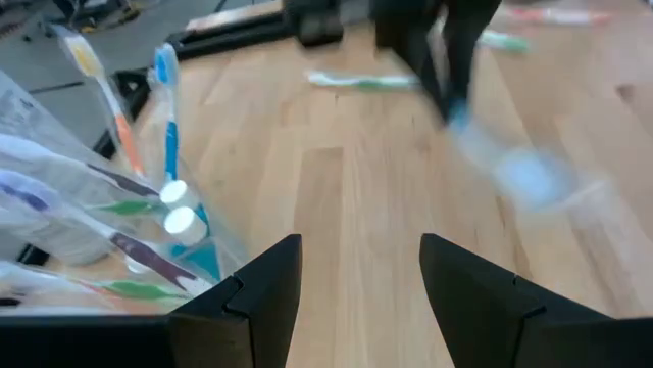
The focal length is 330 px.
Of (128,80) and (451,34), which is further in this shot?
(128,80)

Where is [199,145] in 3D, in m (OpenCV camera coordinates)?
(-0.174, -0.056, 0.444)

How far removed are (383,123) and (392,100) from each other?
4.0 centimetres

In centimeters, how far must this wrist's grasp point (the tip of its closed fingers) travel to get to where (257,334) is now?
5.3

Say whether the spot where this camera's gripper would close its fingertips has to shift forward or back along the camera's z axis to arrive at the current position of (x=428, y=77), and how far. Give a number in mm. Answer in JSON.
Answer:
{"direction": "forward", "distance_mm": 90}

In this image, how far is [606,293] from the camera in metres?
0.224

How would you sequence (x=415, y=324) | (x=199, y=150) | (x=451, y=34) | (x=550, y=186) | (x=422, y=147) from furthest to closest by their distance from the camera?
(x=199, y=150) → (x=422, y=147) → (x=550, y=186) → (x=415, y=324) → (x=451, y=34)

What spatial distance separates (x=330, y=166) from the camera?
36.2cm

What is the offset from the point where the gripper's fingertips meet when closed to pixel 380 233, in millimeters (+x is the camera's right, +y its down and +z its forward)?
(35, 22, 187)

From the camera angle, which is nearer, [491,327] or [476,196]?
[491,327]

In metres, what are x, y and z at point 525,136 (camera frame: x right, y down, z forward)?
(0.193, -0.050, 0.323)

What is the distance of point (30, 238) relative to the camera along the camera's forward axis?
0.310 metres

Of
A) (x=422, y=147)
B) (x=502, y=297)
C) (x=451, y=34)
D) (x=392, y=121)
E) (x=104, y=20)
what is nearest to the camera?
(x=502, y=297)

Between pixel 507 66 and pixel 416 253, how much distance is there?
0.269 m

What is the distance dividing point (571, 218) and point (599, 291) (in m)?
0.060

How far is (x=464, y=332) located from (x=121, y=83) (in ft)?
2.159

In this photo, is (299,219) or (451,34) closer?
(451,34)

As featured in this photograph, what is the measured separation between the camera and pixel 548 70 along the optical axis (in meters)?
0.371

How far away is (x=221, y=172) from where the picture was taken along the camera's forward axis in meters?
0.399

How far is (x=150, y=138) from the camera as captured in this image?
0.483 m

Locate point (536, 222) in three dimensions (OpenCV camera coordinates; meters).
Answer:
(0.169, 0.029, 0.267)

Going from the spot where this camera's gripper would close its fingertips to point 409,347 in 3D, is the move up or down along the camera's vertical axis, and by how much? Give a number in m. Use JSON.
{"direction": "down", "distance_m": 0.094}

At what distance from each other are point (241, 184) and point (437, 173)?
0.700 feet

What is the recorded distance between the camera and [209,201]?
37.3 cm

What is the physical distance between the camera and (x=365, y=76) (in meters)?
0.448

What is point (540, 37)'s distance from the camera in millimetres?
410

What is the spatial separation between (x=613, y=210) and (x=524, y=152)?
8.3cm
